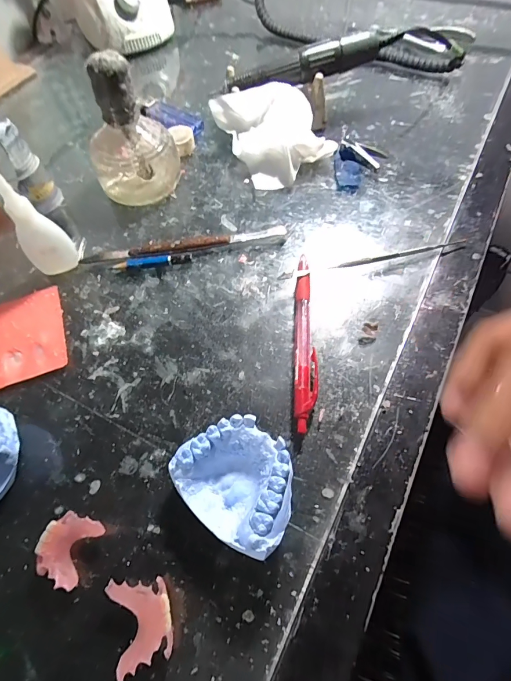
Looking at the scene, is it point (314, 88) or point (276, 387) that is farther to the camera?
point (314, 88)

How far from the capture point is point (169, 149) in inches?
12.60

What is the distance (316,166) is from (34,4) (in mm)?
495

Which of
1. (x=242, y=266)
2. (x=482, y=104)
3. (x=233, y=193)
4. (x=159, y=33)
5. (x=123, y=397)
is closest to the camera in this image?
(x=123, y=397)

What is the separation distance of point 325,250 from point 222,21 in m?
0.464

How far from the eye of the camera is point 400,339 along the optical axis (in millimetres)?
258

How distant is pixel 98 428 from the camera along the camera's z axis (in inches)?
9.13

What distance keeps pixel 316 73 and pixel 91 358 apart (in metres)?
0.333

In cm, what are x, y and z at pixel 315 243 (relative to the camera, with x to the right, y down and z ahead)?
(4.9, -7.9, 30.1)

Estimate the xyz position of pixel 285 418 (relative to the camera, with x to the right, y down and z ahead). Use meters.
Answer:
(0.019, 0.052, 0.233)

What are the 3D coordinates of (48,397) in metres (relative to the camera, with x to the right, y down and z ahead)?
(-0.145, 0.040, 0.244)

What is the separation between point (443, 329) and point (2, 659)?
325 millimetres

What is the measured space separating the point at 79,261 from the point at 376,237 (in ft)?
0.810

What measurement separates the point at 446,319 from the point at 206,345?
6.90 inches

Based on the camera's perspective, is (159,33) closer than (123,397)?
No

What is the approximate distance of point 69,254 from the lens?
29.0 cm

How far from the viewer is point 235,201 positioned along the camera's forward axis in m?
0.334

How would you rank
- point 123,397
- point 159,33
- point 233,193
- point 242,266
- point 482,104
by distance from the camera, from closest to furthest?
point 123,397 → point 242,266 → point 233,193 → point 482,104 → point 159,33

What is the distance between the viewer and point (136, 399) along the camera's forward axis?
24.1 centimetres

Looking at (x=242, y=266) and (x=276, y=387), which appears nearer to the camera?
(x=276, y=387)

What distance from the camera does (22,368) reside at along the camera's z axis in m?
0.253

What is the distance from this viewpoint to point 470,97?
39.0 centimetres

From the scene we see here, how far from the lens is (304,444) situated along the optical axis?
0.737ft
